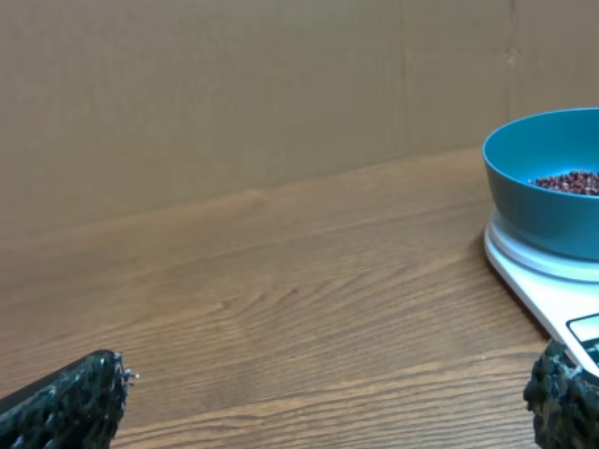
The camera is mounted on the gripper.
Pixel (531, 423) appears at a camera distance of 24 cm.
Comparing pixel (585, 242) and pixel (236, 78), the more distant object is pixel (236, 78).
Comparing how far pixel (435, 25) and pixel (248, 337) are from the camera, the nearer is pixel (248, 337).
In the depth comparison of pixel (310, 262) and pixel (4, 215), the closer one is pixel (310, 262).
